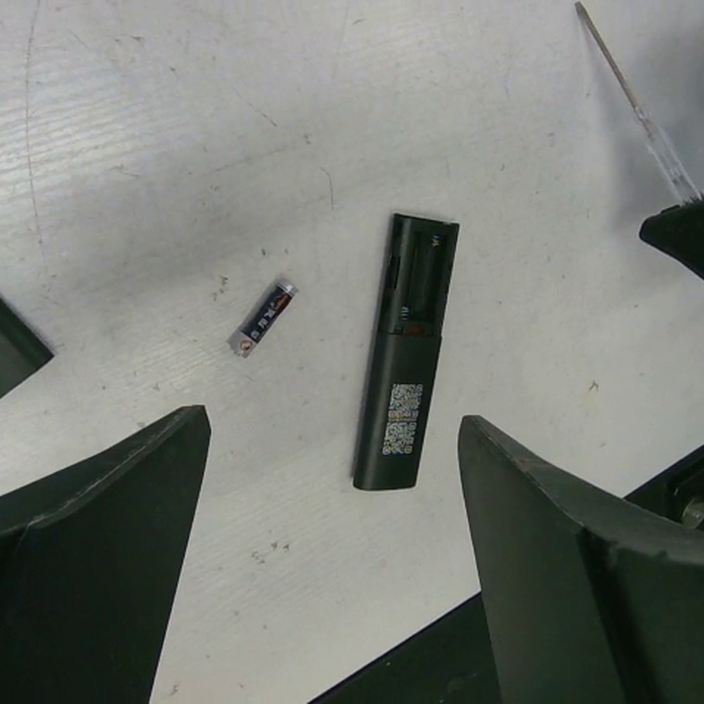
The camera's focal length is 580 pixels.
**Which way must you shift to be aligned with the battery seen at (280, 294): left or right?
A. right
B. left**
B. left

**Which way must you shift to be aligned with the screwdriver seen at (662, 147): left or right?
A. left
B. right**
B. right

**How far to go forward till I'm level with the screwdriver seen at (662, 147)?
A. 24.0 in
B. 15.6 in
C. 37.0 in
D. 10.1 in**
D. 10.1 in

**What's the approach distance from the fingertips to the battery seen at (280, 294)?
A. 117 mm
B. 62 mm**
A. 117 mm

